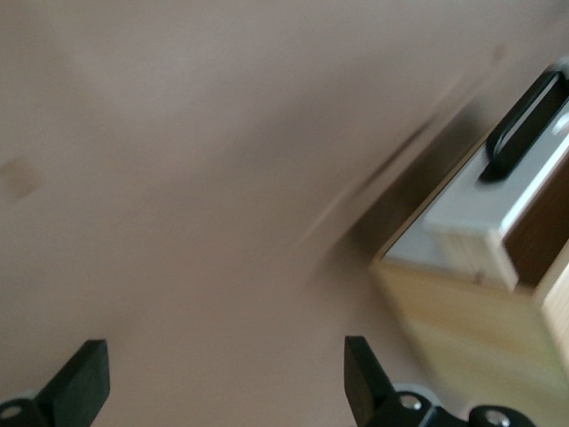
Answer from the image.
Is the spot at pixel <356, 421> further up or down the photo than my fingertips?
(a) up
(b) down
b

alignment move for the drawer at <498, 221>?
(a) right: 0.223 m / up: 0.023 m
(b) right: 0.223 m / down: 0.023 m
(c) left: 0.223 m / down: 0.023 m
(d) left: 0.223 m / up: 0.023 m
a

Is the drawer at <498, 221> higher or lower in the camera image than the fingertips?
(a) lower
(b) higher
b

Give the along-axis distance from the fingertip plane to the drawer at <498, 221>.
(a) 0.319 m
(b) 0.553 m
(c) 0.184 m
c

